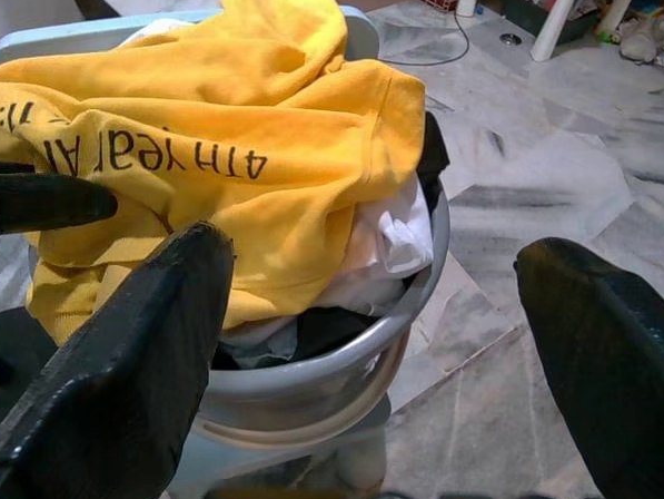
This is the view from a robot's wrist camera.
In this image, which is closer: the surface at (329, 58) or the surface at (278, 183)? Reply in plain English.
The surface at (278, 183), it seems.

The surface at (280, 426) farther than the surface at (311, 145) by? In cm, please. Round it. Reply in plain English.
The surface at (280, 426) is farther by 5 centimetres.

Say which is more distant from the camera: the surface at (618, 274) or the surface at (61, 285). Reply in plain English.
I think the surface at (61, 285).

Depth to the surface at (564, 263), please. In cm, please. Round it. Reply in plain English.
Depth: 8 centimetres.

